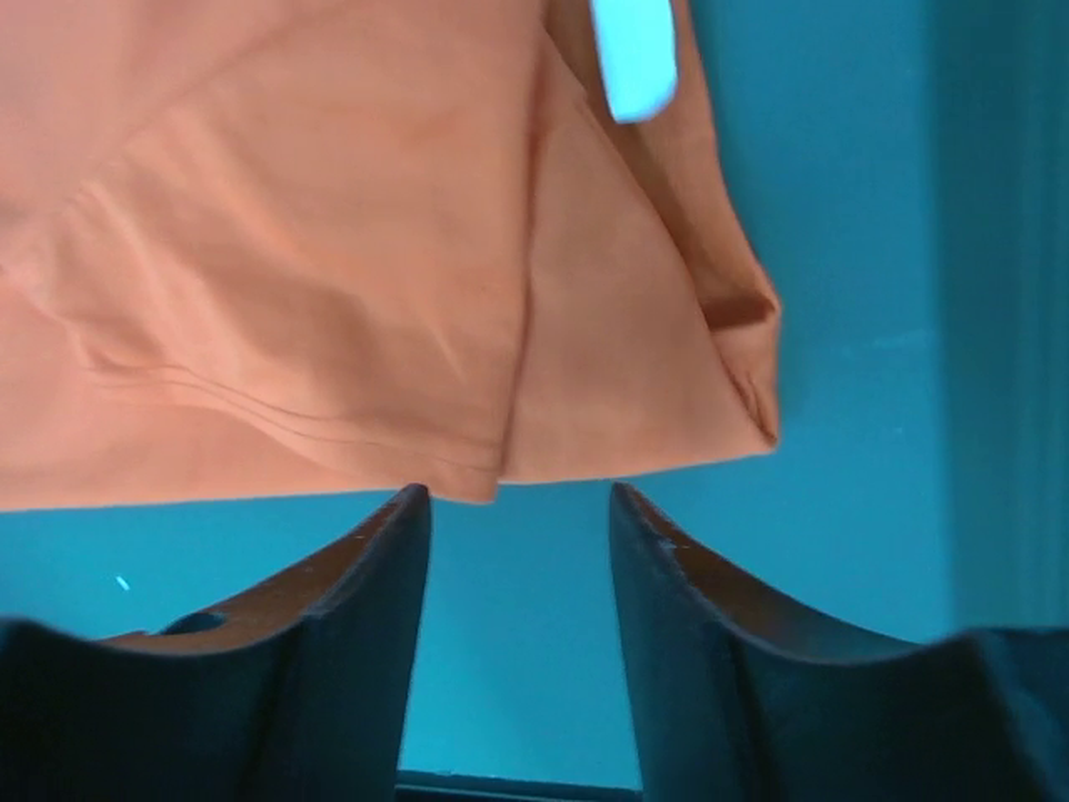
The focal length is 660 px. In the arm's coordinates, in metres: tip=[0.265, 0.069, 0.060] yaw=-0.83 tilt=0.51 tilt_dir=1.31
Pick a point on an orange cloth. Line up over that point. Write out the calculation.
Orange cloth: pixel (328, 243)
Spot straight below the gripper: (557, 426)
Gap right in the picture ≈ -0.063 m
Gap up in the picture ≈ 0.047 m
Picture right, in the arm's axes = (cos(yaw), sin(yaw)) = (cos(-0.83), sin(-0.83)) = (0.675, -0.738)
Picture up, in the arm's axes = (-sin(yaw), cos(yaw)) = (0.738, 0.675)
Move = gap right * picture right + gap up * picture up = -0.063 * (0.675, -0.738) + 0.047 * (0.738, 0.675) = (-0.008, 0.078) m
Target = tip + move = (0.265, 0.069) + (-0.008, 0.078) = (0.257, 0.147) m
Distance to move = sqrt((-0.008)^2 + 0.078^2) = 0.078 m
Lined up already (within 0.02 m)? 0.078 >= 0.02, so no
